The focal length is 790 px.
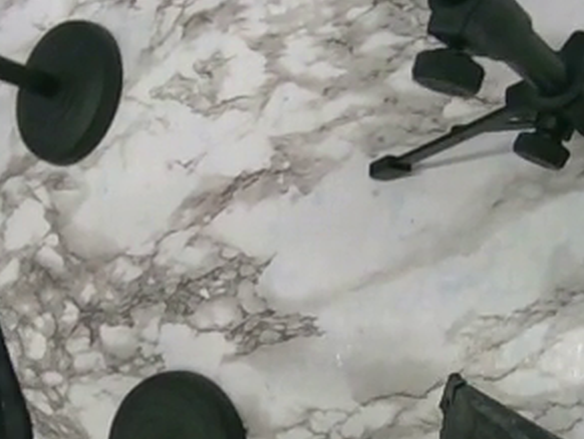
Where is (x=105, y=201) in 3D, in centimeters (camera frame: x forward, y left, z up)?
(56.3, 13.4, 1.3)

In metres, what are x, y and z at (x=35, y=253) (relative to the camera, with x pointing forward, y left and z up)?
(0.602, 0.200, -0.026)

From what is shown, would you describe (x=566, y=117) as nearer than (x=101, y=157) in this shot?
Yes

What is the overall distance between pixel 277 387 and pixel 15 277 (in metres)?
0.274

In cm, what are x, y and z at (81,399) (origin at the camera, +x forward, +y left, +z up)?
(54.3, 15.0, -12.8)

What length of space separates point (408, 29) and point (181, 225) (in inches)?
7.33

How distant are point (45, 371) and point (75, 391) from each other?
3.9 cm

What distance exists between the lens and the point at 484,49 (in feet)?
0.833

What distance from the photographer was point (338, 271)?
43.9 centimetres

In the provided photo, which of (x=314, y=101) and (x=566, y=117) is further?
(x=314, y=101)

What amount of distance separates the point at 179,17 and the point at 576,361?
345mm

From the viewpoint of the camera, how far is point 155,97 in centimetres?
55.1

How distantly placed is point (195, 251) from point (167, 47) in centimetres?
14.9

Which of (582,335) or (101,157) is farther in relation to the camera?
(101,157)

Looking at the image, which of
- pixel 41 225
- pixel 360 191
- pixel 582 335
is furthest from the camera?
pixel 41 225

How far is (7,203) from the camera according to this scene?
0.634 meters

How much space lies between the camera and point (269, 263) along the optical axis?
0.467 m

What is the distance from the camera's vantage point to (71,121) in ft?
1.894

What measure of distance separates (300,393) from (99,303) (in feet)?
0.603

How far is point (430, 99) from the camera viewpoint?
42.5 cm

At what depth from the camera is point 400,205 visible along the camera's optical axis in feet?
1.390

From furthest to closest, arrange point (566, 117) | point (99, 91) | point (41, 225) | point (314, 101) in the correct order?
point (41, 225) > point (99, 91) > point (314, 101) > point (566, 117)

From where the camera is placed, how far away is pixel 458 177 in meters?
0.407
